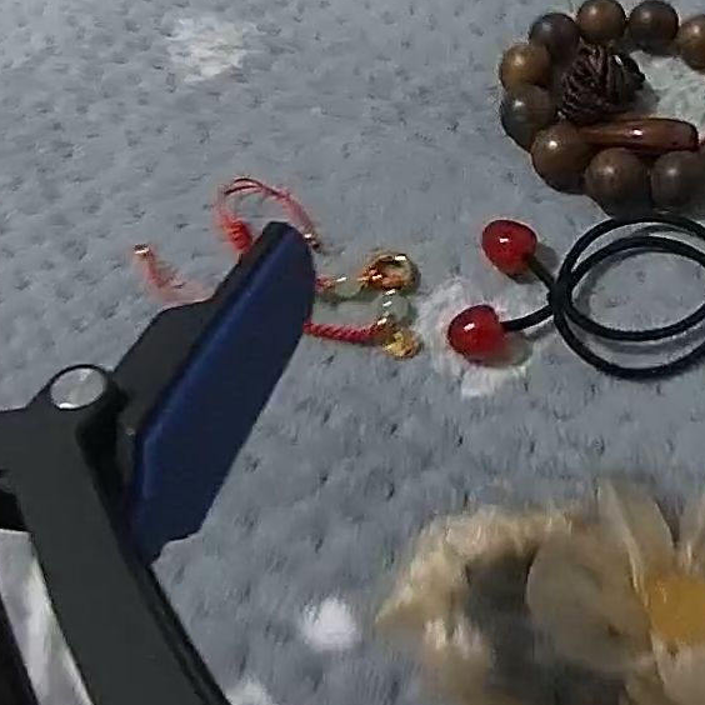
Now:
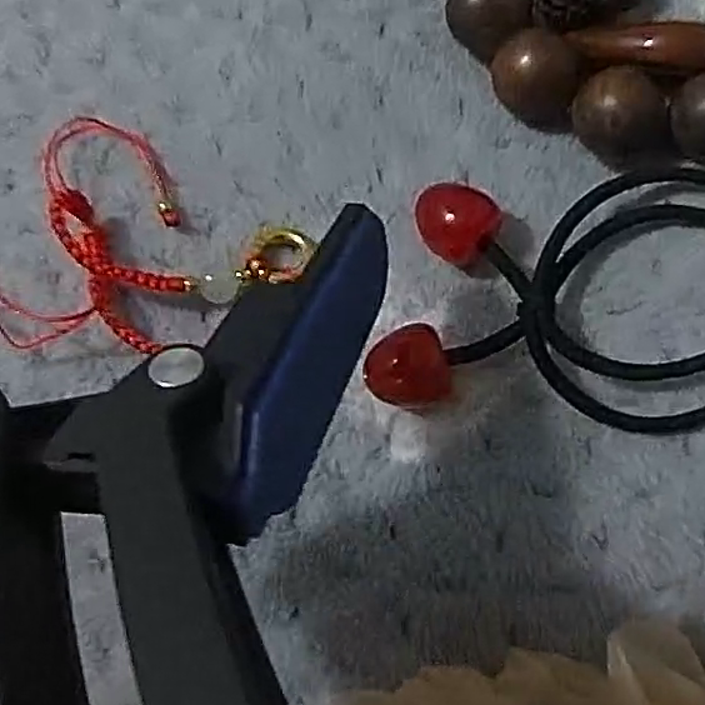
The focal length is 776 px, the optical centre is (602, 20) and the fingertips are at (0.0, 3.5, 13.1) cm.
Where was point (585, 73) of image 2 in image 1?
[593, 152]
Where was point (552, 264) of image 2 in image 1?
[568, 273]
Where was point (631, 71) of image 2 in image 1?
[624, 150]
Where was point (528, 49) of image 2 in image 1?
[555, 137]
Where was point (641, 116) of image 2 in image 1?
[630, 180]
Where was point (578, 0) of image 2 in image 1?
[588, 105]
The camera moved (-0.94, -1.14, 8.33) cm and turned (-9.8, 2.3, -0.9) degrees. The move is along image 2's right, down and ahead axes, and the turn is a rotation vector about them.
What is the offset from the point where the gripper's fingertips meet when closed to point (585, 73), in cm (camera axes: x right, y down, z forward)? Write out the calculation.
Same point in image 1: (593, 152)
Lens distortion: small
Corrected for the turn = (593, 152) rotated by (9.8, -2.3, 0.9) degrees = (561, 18)
Shift in y = 18 - 73 = -55 px
Pixels from centre = 18 - 20 = -2 px
Depth = (focal length * move down - pixels from centre * move ahead) / shift = (776 * (-1.14) - (-2) * 8.33) / (-55) = (-884.64 - (-16.66)) / (-55) = -867.98 / (-55) = 15.8 cm
Right of the camera = (x - centre x) * depth / focal length = (585 - 602) * 15.8 / 776 = -0.3 cm
Down from the camera = (y - centre y) * depth / focal length = (73 - 20) * 15.8 / 776 = 1.1 cm
Offset = (right, down, depth) - fingertips = (-0.3, 1.1, 15.8) - (0.0, 3.5, 13.1) = (-0.3, -2.4, 2.7) cm
Is that point where the fingertips would close? no
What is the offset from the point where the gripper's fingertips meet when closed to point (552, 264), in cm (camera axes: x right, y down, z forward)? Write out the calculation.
Same point in image 1: (568, 273)
Lens distortion: small
Corrected for the turn = (568, 273) rotated by (9.8, -2.3, 0.9) degrees = (536, 132)
Shift in y = 132 - 264 = -132 px
Pixels from centre = 132 - 20 = 112 px
Depth = (focal length * move down - pixels from centre * move ahead) / shift = (776 * (-1.14) - 112 * 8.33) / (-132) = (-884.64 - 932.96) / (-132) = -1817.6 / (-132) = 13.8 cm
Right of the camera ≈ -0.9 cm
Down from the camera ≈ 4.5 cm
Offset = (right, down, depth) - fingertips = (-0.9, 4.5, 13.8) - (0.0, 3.5, 13.1) = (-0.9, 1.0, 0.7) cm
Is that point where the fingertips would close? maybe
